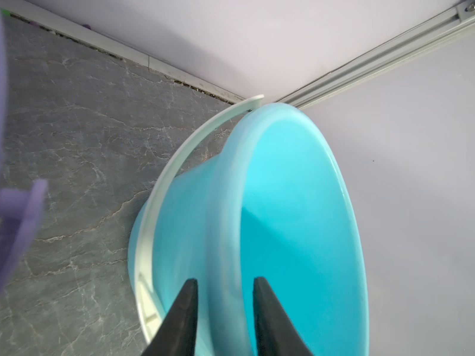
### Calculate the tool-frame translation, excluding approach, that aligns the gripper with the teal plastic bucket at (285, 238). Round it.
7 cm to the right, then 6 cm down

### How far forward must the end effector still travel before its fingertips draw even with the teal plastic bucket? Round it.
9 cm

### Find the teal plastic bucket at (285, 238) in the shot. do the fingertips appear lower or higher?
lower

